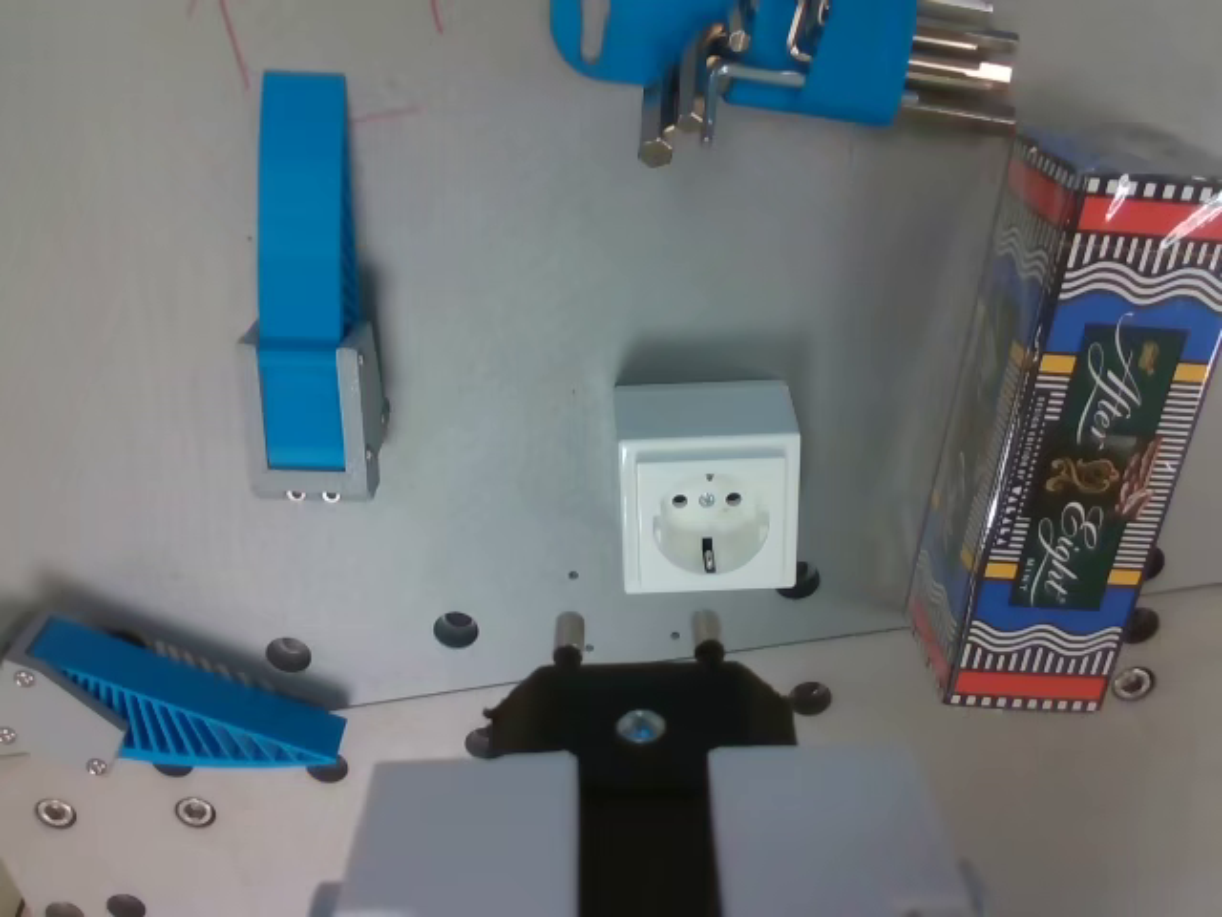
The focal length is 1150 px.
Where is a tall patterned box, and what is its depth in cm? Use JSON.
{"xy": [1096, 323], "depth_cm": 35.4}
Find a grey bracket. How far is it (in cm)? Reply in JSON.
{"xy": [363, 402], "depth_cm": 38.4}
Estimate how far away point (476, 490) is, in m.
0.441
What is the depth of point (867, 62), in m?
0.350
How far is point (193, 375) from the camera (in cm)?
41.8
